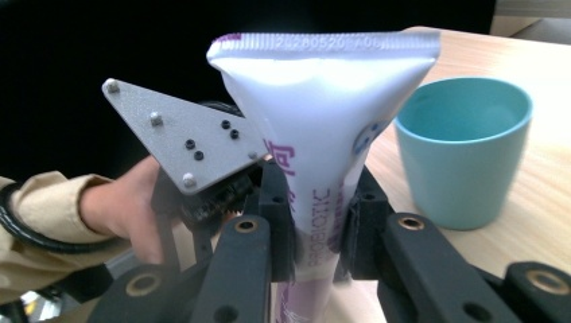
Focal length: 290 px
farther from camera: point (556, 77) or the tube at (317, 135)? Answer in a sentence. Depth comparison of point (556, 77) and the tube at (317, 135): the farther is point (556, 77).
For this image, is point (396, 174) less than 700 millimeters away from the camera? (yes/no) Yes
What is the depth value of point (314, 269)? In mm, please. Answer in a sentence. The picture puts point (314, 269) at a depth of 95 millimeters.
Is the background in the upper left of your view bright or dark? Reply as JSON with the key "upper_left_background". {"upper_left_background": "dark"}
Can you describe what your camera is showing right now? A white tube with purple print is held between black gripper fingers, with a teal cup on a light wooden table to the right and a person's hand and beige sleeve to the left.
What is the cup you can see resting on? The cup is resting on a light wooden surface.
